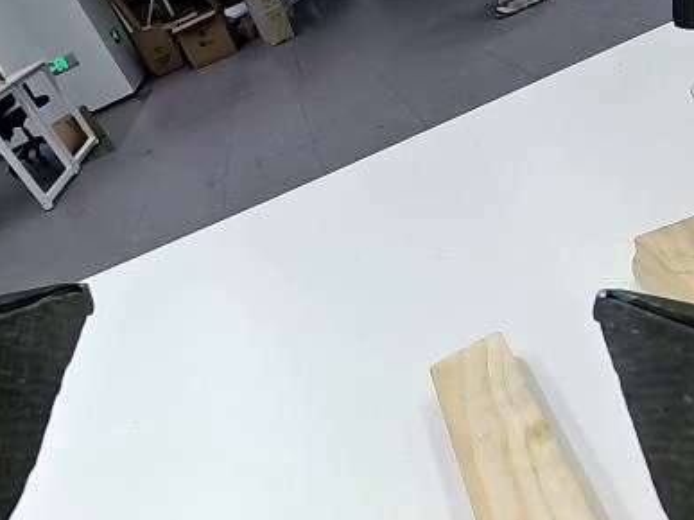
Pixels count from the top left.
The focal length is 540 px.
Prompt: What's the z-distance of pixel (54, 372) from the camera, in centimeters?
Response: It's roughly 8.4 cm from the lens.

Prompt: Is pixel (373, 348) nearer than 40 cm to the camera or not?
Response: yep

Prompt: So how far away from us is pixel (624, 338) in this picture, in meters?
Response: That's 0.084 m.

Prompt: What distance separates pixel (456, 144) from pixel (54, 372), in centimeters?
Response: Close to 39.2 cm.

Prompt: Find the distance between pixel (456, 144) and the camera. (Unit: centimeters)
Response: Somewhere near 43.6 cm.

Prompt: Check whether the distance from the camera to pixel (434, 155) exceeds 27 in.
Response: nope

